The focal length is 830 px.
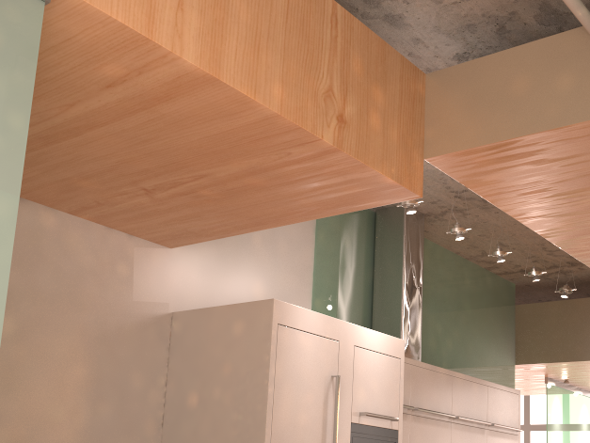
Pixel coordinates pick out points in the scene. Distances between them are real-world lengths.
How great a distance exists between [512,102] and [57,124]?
1767 millimetres

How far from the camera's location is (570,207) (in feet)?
13.3

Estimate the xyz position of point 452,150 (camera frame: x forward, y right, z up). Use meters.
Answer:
(3.53, 0.66, 0.29)

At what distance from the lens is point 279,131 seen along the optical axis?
3010mm

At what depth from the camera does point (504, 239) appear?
21.5 ft

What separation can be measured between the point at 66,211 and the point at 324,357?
146 cm

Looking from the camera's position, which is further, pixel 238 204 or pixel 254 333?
pixel 254 333

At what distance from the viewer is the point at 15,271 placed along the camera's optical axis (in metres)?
3.78

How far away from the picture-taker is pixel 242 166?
335 centimetres

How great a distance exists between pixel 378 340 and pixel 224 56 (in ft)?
7.82

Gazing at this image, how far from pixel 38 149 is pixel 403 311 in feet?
10.1

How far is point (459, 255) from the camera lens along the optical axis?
7040 mm

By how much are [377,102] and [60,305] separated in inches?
69.4

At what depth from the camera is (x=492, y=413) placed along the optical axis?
247 inches

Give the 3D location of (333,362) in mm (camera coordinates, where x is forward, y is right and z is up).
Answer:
(4296, 201, -737)

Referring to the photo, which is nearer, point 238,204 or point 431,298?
point 238,204

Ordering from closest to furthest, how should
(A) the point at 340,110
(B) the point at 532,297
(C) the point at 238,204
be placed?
1. (A) the point at 340,110
2. (C) the point at 238,204
3. (B) the point at 532,297

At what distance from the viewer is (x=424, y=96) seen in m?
3.70

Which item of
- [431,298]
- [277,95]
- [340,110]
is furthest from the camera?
[431,298]

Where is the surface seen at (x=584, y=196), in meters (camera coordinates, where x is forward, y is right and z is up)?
(3.90, 1.36, 0.12)

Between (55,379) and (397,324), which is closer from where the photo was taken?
(55,379)

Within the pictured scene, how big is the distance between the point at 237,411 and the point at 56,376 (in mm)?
859

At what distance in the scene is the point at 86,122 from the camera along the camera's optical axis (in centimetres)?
305
